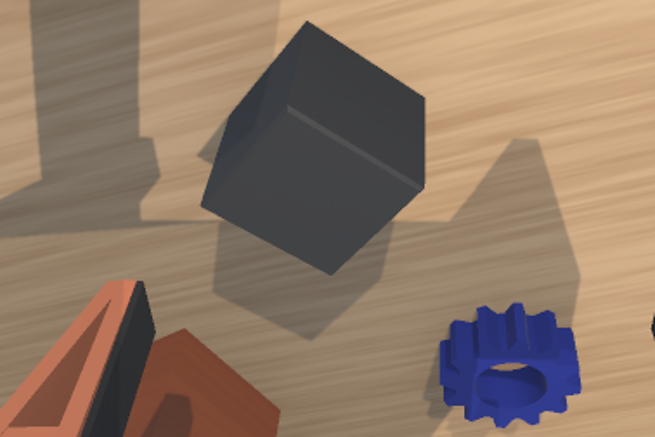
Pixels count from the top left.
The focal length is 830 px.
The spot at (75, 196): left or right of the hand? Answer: left
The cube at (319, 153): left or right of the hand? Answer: left
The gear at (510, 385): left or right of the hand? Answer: right
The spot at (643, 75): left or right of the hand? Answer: right
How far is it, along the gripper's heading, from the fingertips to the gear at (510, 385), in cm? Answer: 6 cm
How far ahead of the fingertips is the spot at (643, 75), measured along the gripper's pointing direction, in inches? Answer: 2 in
